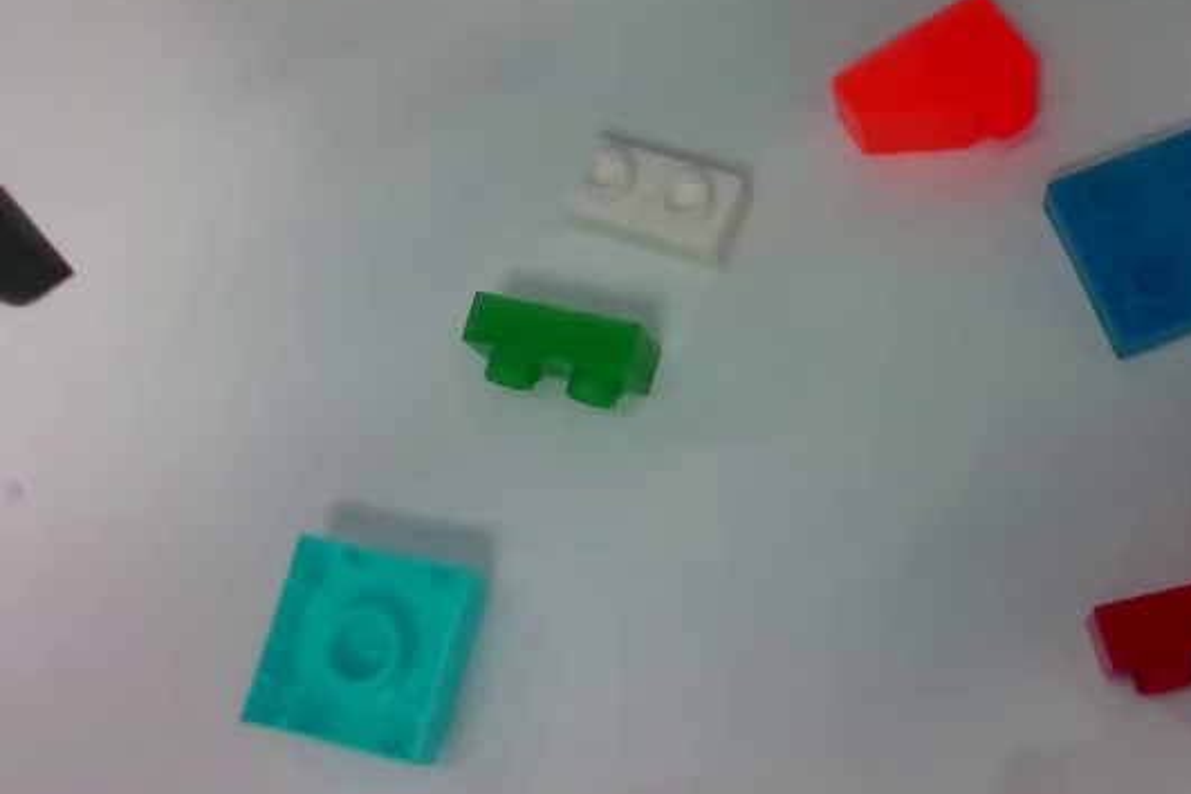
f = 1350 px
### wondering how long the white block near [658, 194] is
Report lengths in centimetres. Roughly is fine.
Roughly 3 cm

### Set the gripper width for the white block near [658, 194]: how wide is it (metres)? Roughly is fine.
Roughly 0.02 m

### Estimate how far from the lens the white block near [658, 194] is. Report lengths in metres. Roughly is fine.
Roughly 0.25 m

